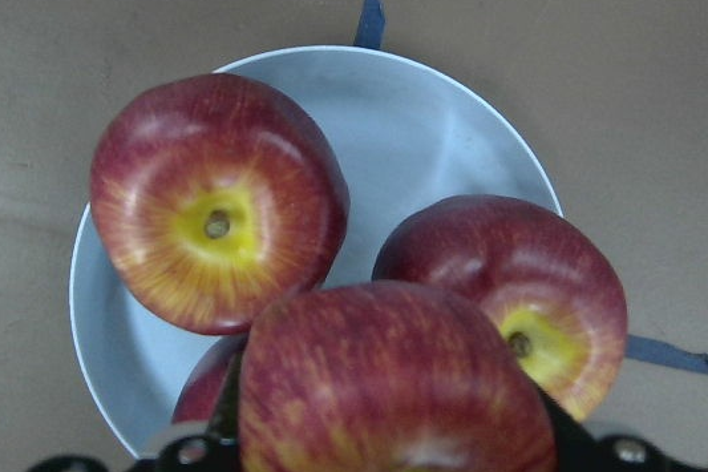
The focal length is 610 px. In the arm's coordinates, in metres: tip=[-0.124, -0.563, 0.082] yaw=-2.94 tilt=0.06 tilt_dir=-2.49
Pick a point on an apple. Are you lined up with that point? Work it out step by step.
Apple: pixel (392, 380)
Spot straight below the gripper: (348, 293)
Error right in the image: about -0.003 m
Error up in the image: about 0.025 m, after correcting for the viewing angle (in raw pixels, the point is below the landing spot)
Image right, in the arm's axes = (cos(yaw), sin(yaw)) = (cos(-2.94), sin(-2.94)) = (-0.980, -0.200)
Image up, in the arm's axes = (-sin(yaw), cos(yaw)) = (0.200, -0.980)
Move = error right * image right + error up * image up = -0.003 * (-0.980, -0.200) + 0.025 * (0.200, -0.980) = (0.008, -0.024) m
Goal = tip + move = (-0.124, -0.563) + (0.008, -0.024) = (-0.116, -0.587) m
Length of the move = sqrt(0.008^2 + (-0.024)^2) = 0.025 m
Lined up (within 0.02 m)? 0.025 >= 0.02, so no
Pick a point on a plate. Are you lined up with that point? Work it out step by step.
Plate: pixel (432, 113)
Spot straight below the gripper: (348, 293)
Error right in the image: about 0.031 m
Error up in the image: about 0.071 m
Image right, in the arm's axes = (cos(yaw), sin(yaw)) = (cos(-2.94), sin(-2.94)) = (-0.980, -0.200)
Image up, in the arm's axes = (-sin(yaw), cos(yaw)) = (0.200, -0.980)
Move = error right * image right + error up * image up = 0.031 * (-0.980, -0.200) + 0.071 * (0.200, -0.980) = (-0.016, -0.076) m
Goal = tip + move = (-0.124, -0.563) + (-0.016, -0.076) = (-0.140, -0.639) m
Length of the move = sqrt((-0.016)^2 + (-0.076)^2) = 0.078 m
Lined up (within 0.02 m)? 0.078 >= 0.02, so no
